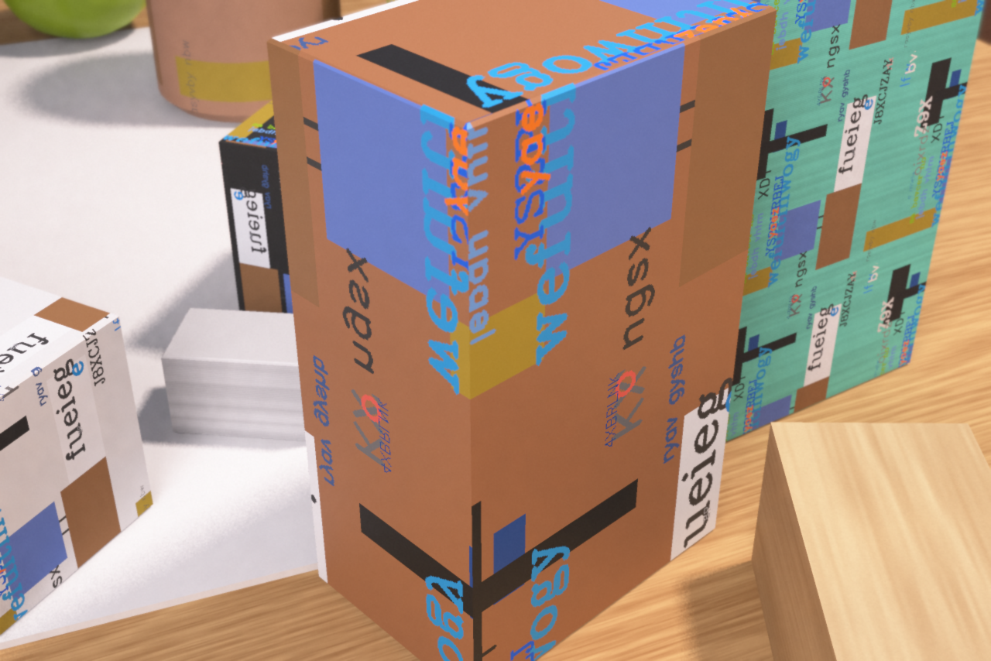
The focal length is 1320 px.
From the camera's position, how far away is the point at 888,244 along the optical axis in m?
0.40

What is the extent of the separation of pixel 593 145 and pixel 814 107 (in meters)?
0.12

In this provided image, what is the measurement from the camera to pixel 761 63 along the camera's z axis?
0.958 ft

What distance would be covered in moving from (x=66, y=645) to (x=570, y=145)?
18.5cm

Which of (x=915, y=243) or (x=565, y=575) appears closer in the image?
(x=565, y=575)

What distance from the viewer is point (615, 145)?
0.27 m

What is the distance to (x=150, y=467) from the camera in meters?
0.39

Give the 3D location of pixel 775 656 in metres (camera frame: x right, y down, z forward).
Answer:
(0.069, 0.081, 0.326)

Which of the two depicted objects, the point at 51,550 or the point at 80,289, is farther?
the point at 80,289

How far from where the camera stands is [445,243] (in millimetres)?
252

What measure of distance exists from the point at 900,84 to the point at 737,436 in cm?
11.5

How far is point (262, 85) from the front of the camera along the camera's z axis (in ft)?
1.92

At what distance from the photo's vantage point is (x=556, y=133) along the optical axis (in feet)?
0.83

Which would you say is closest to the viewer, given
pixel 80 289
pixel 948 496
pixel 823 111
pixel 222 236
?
pixel 948 496

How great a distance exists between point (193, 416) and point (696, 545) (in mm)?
154

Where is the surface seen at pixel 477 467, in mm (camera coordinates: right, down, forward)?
(-4, 29, 278)

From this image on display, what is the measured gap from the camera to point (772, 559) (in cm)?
33.1
